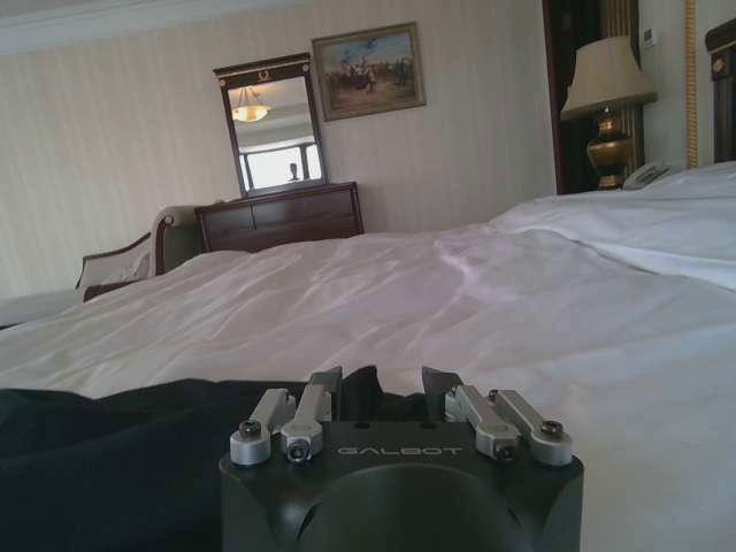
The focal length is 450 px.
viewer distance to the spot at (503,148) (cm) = 353.9
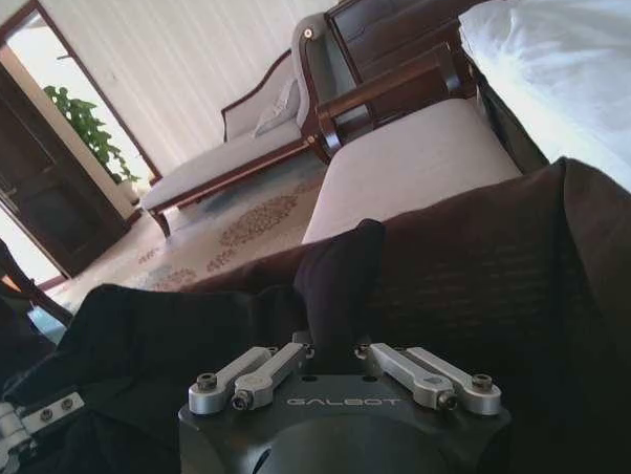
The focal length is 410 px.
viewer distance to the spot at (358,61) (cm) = 274.1
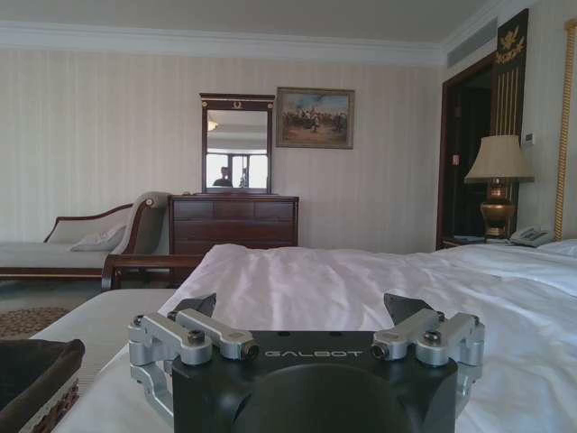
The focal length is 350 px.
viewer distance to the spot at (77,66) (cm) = 341.4
